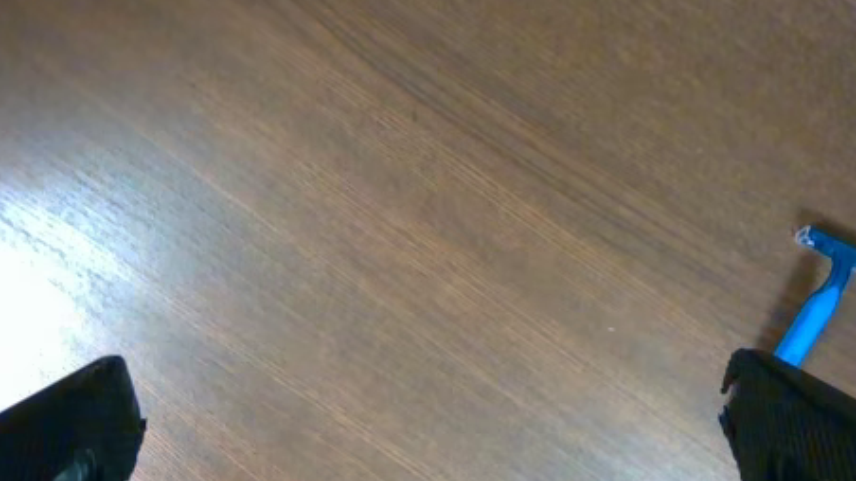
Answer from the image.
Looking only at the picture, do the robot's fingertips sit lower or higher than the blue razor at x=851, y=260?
lower

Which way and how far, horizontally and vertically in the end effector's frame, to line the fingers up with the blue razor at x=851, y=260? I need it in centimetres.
right 20.8 cm; down 10.4 cm

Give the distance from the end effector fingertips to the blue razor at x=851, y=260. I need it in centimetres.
around 29.8 cm

